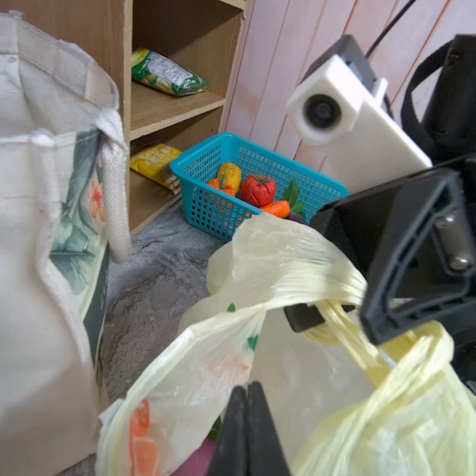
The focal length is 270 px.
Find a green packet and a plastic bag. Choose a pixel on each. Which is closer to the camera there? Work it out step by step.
Green packet: at (157, 71), depth ≈ 43.8 cm
Plastic bag: at (405, 430), depth ≈ 10.3 cm
Comparison: 10.3 < 43.8
Answer: plastic bag
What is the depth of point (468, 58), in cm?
14.4
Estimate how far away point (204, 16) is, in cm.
49.0
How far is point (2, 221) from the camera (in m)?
0.116
